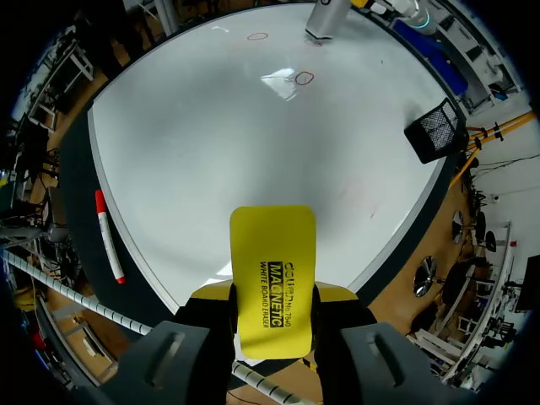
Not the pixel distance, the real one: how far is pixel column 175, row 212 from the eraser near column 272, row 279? 6.0 in
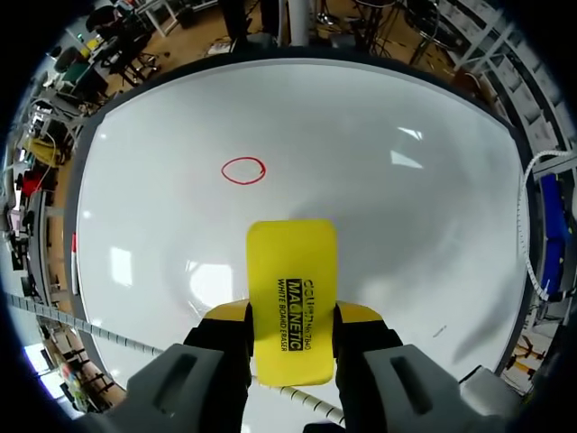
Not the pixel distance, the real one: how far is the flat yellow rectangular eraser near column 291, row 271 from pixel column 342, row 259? 3.1 in
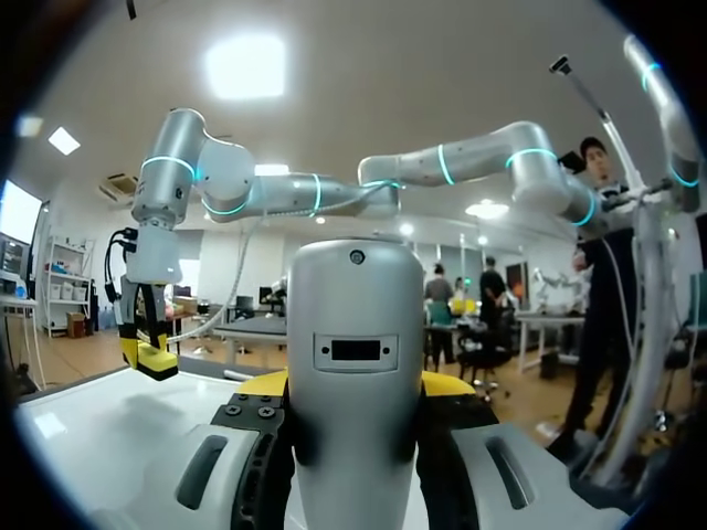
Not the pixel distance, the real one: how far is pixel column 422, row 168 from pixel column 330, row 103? 71.8 in
